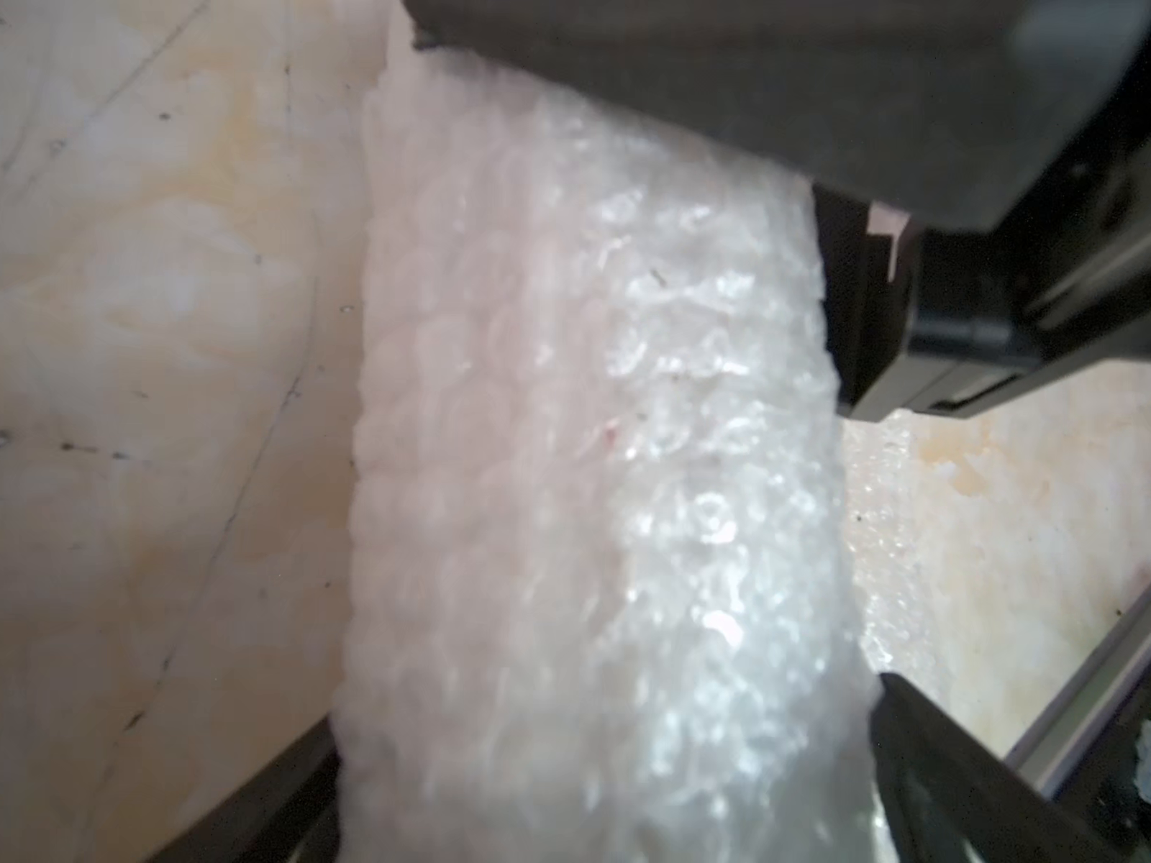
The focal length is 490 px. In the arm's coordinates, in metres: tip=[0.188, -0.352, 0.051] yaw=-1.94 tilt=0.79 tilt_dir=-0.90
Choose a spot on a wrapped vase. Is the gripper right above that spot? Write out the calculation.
Wrapped vase: at (591, 485)
Going straight down, the gripper lands at: (564, 653)
Error right in the picture ≈ -0.025 m, ignoring height (the point only appears right of the landing spot because of the viewpoint)
Error up in the picture ≈ 0.036 m
Picture right, in the arm's axes = (cos(yaw), sin(yaw)) = (cos(-1.94), sin(-1.94)) = (-0.361, -0.933)
Picture up, in the arm's axes = (-sin(yaw), cos(yaw)) = (0.933, -0.361)
Move = error right · picture right + error up · picture up = -0.025 · (-0.361, -0.933) + 0.036 · (0.933, -0.361) = (0.043, 0.010) m
New position = tip + move = (0.188, -0.352) + (0.043, 0.010) = (0.231, -0.342) m
Distance to move = √(0.043² + 0.010²) = 0.044 m
Lined up (within 0.02 m)? 0.044 ≥ 0.02, so no
